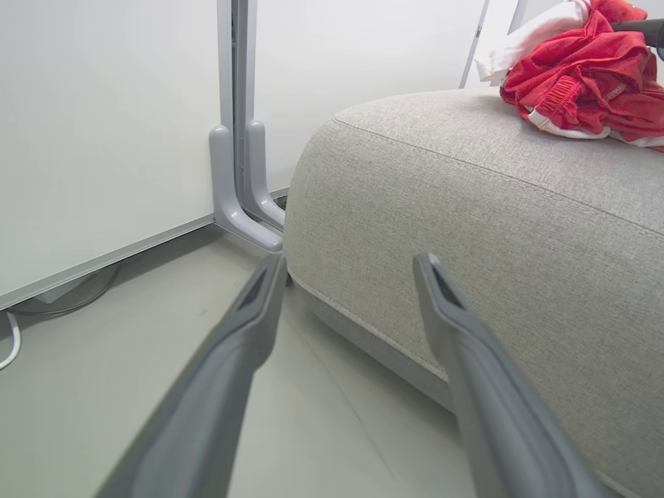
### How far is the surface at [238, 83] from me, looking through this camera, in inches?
It's about 23.0 in away.

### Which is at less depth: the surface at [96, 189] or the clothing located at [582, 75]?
It looks like the clothing located at [582, 75] is nearer.

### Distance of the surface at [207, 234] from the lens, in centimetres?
The camera is 73.7 cm from the surface at [207, 234].

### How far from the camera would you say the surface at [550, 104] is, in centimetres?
It's roughly 28.0 cm from the lens.

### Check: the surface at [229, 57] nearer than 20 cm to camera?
No.

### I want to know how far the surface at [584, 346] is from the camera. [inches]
9.9 in from the camera.

